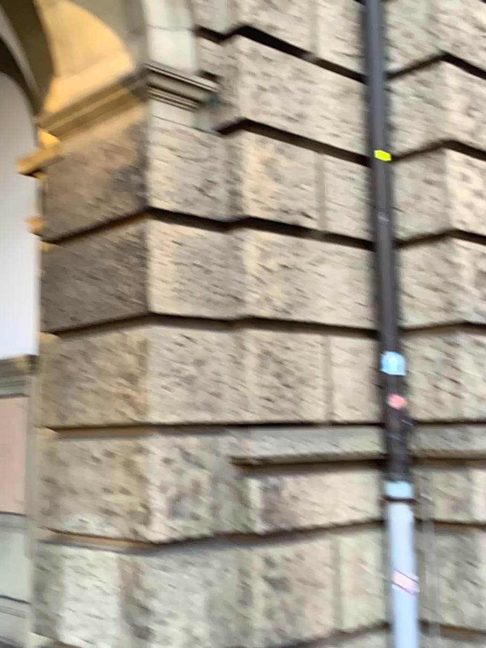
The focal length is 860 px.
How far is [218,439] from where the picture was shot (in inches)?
163

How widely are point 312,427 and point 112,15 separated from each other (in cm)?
235

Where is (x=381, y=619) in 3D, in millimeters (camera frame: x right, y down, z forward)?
(719, 1527, 4589)

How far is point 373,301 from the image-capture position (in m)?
4.78

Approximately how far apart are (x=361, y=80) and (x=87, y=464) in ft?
8.56

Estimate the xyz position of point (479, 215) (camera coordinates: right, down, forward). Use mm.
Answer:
(1306, -599, 4735)

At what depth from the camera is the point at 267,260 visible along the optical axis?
440 centimetres

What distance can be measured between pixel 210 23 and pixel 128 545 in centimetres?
262

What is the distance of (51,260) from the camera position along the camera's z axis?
14.9 feet

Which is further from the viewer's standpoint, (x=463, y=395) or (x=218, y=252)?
(x=463, y=395)

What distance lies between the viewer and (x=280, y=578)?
13.8ft

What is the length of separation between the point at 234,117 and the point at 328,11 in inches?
39.3

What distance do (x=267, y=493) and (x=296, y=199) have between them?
4.96 feet

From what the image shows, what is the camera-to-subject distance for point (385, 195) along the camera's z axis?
4.83 metres

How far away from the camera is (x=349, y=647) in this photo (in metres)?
4.42

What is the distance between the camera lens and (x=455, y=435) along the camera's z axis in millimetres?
4521

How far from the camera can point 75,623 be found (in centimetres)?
418

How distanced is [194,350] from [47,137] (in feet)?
5.18

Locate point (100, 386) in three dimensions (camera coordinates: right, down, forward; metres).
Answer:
(-0.68, 0.30, 4.15)
